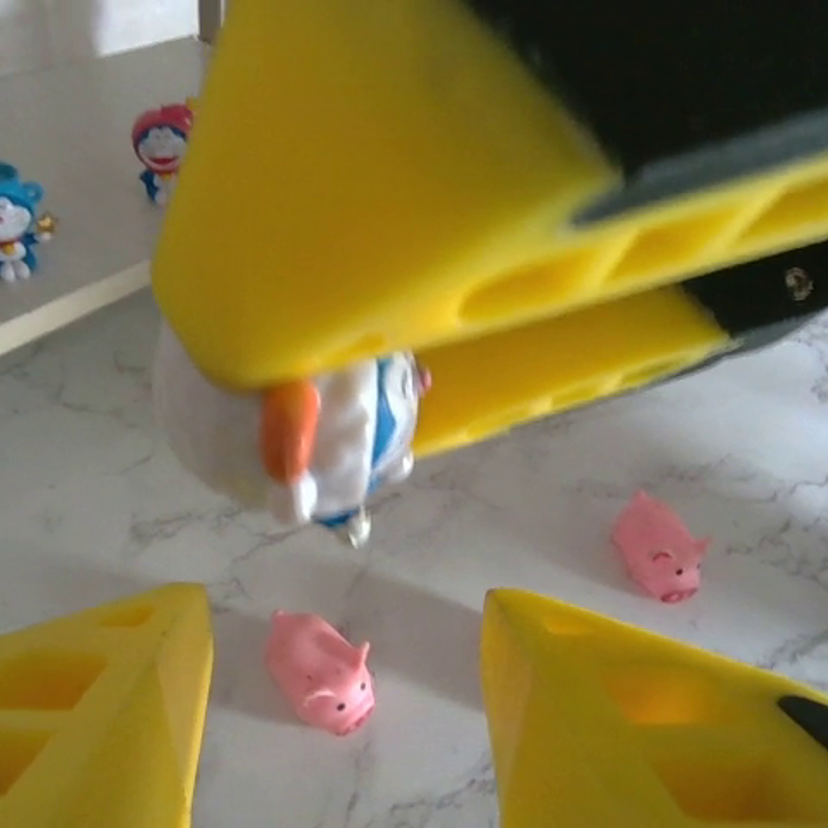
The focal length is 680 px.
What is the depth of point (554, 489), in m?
0.342
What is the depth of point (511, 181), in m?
0.041
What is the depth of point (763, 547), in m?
0.334
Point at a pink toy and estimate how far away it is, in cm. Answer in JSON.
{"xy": [319, 670], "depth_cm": 24.4}
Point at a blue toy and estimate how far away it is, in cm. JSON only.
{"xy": [2, 214], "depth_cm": 27.5}
